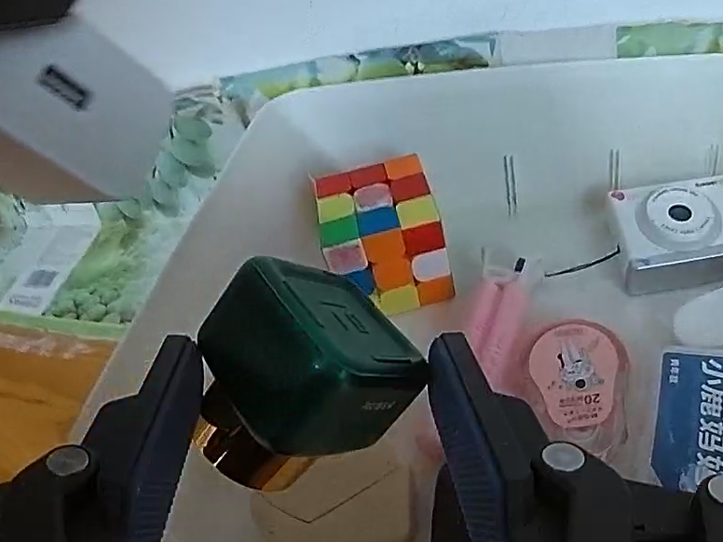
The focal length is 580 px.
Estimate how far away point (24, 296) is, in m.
0.389
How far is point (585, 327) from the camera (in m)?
0.222
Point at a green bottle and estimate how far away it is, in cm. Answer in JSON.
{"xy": [308, 379], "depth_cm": 9.9}
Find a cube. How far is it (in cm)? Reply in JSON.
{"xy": [382, 231], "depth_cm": 25.1}
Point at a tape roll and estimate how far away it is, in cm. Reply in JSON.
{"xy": [574, 369], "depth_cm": 20.8}
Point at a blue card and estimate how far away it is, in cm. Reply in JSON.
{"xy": [722, 416], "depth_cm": 15.3}
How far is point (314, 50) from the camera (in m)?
0.298
